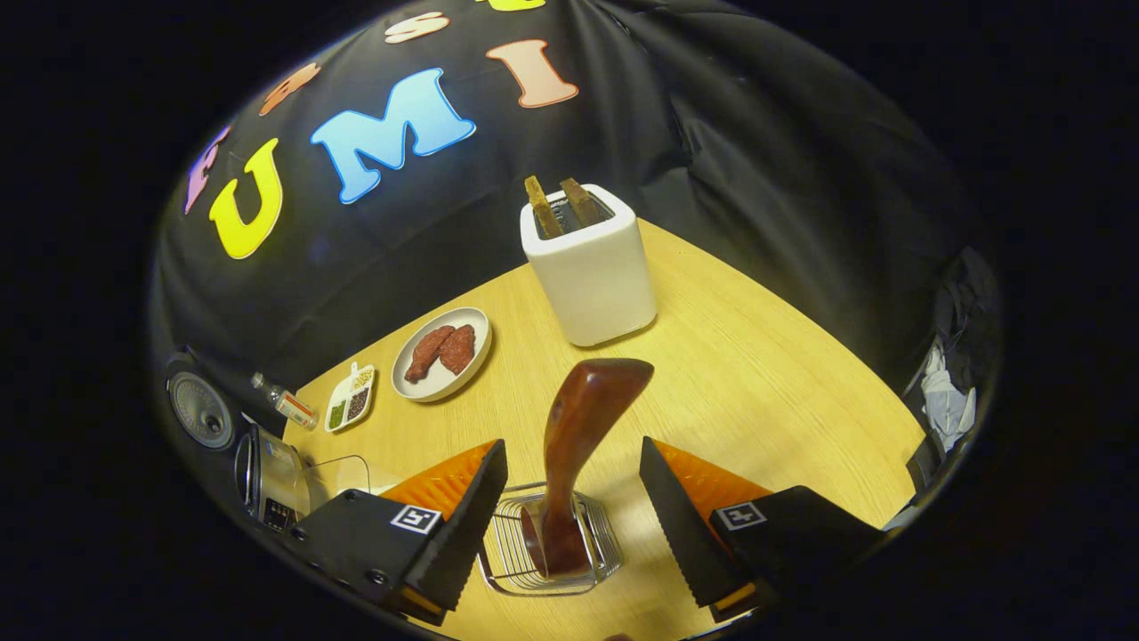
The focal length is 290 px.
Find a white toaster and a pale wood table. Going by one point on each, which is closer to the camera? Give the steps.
White toaster: at (592, 271), depth ≈ 28.8 cm
Pale wood table: at (756, 374), depth ≈ 26.1 cm
Comparison: 26.1 < 28.8
Closer: pale wood table
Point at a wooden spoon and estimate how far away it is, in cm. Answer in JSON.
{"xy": [578, 445], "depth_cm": 9.7}
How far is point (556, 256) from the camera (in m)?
0.272
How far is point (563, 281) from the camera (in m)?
0.294
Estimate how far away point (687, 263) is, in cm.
43.9
